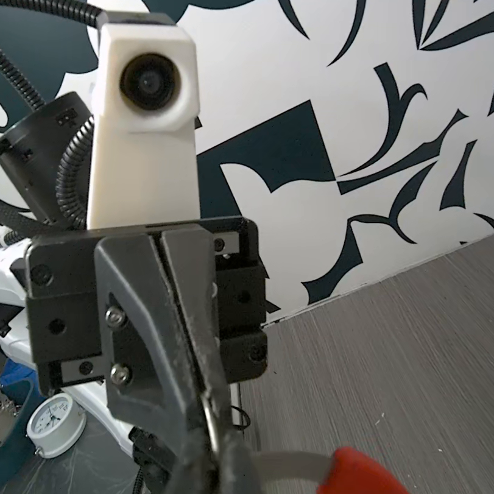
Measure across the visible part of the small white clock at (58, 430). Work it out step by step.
Actual size ~ 8.8 cm
Edges: (37, 407), (72, 444)
Size in the image = sqrt((72 - 37)**2 + (444 - 407)**2) = 51 px
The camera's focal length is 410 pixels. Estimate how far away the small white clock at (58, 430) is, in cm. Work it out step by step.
Distance = focal length * actual size / size in the image = 410 * 8.8 / 51 = 70.7 cm
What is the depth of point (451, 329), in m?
0.537
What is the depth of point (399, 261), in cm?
73.7
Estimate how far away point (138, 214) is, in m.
0.169
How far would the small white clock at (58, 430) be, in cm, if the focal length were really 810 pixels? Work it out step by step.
Distance = focal length * actual size / size in the image = 810 * 8.8 / 51 = 139.8 cm
